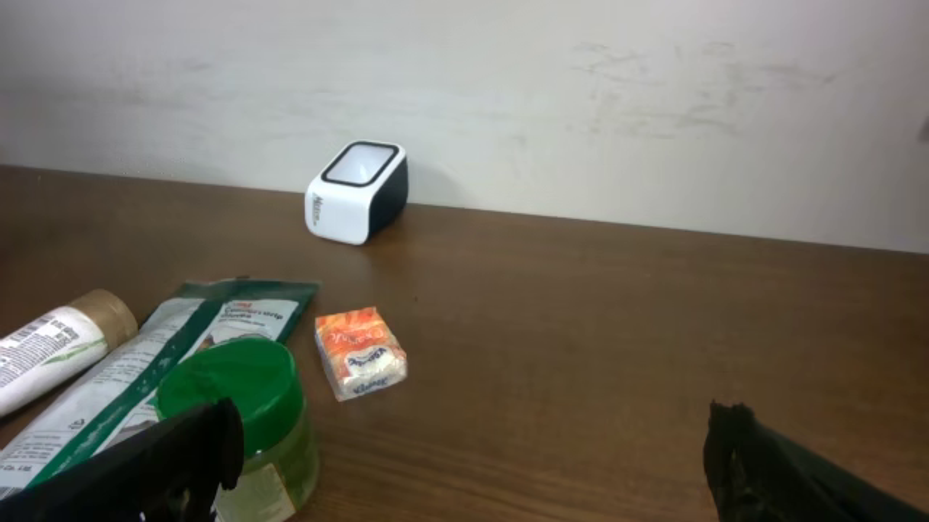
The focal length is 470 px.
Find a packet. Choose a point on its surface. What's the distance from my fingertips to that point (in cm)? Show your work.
Where the fingertips would meet: pixel (459, 432), depth ≈ 9.5 cm
Packet: pixel (363, 354), depth ≈ 33.8 cm
Forward = object depth − fingertip depth = 33.8 − 9.5 = 24.3 cm
Right of the fingertips ≈ -6.9 cm
Down from the fingertips ≈ 3.3 cm
Distance = √(forward² + right² + down²) = √(24.3² + (-6.9)² + 3.3²) = 25.5 cm
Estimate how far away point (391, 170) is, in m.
0.553
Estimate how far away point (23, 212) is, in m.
0.632
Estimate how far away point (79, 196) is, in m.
0.681
